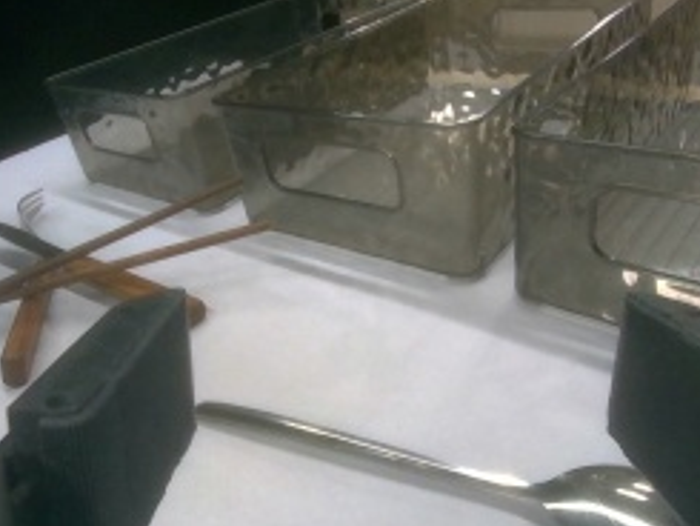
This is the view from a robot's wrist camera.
Of the two, the surface at [347, 155] and the surface at [255, 41], the one nearest the camera is the surface at [347, 155].
The z-distance from the camera to the surface at [547, 121] is 25.6 cm.
The 3D distance between the surface at [670, 438] and the surface at [681, 64] comes to 36.7 cm.
Between the surface at [438, 358] and the surface at [681, 64], the object deeper in the scene is the surface at [681, 64].
From the lens, the surface at [670, 438] is about 8.8 cm away.
In this image, the depth of the surface at [458, 41] is roughly 50.3 cm.
The surface at [255, 41] and the surface at [438, 358] sit about 42.6 cm from each other.
